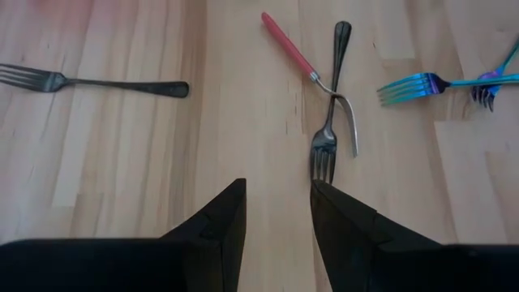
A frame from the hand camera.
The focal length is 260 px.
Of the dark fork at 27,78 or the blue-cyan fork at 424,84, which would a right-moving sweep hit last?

The blue-cyan fork.

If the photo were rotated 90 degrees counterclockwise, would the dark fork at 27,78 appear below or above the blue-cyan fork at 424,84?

Below.

